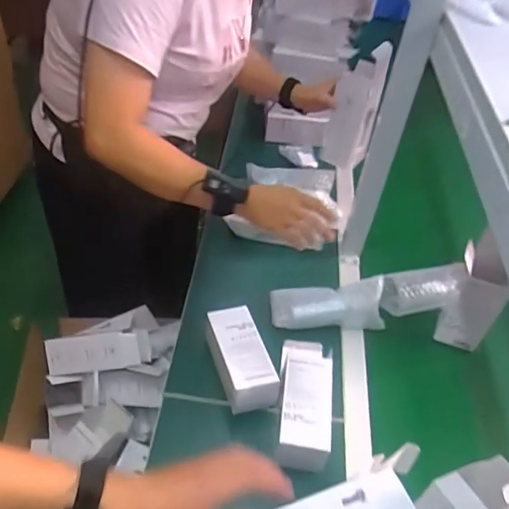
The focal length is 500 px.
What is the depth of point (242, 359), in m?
0.798
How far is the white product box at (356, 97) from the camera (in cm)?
106.7
